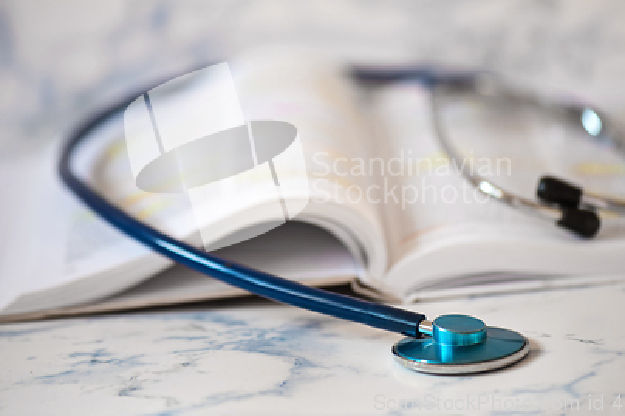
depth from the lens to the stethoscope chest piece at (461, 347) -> 36.5 cm
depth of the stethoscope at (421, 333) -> 36.9 cm
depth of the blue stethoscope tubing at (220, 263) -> 40.3 cm
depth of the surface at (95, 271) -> 44.3 cm
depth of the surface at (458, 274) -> 44.6 cm
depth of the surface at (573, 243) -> 45.4 cm
